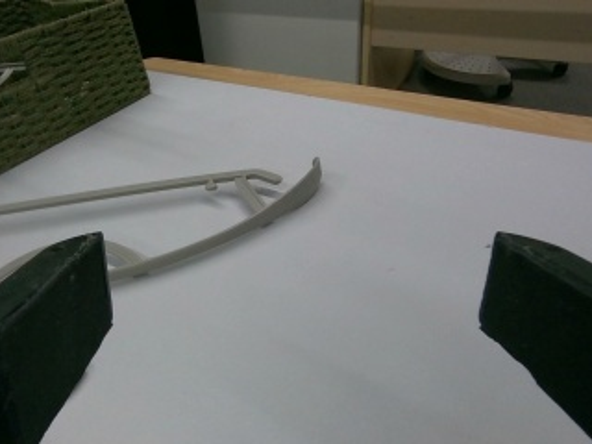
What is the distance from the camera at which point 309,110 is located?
0.46 m

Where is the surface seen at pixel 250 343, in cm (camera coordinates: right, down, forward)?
(-2.7, 7.1, 23.5)

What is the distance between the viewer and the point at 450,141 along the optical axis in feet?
1.28

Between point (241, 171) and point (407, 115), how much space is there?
0.20 metres

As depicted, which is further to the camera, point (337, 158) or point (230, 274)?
point (337, 158)

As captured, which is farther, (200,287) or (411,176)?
(411,176)

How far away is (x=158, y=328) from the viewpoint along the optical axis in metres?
0.24

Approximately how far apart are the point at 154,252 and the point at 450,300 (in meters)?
0.21

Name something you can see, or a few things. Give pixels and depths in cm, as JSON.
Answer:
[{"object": "basket", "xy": [6, 102], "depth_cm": 38.8}]

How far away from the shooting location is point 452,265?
0.27 meters

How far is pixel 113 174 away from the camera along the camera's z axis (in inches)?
15.26

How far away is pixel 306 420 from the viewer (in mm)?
200

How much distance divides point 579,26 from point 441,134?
1.10 meters

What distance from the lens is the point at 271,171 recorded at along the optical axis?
37.3 cm

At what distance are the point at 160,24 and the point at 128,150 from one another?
1.23 metres

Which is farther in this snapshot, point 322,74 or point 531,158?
point 322,74

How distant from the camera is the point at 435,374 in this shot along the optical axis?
0.22m

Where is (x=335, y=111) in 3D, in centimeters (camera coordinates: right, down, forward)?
(4.3, -12.2, 45.2)
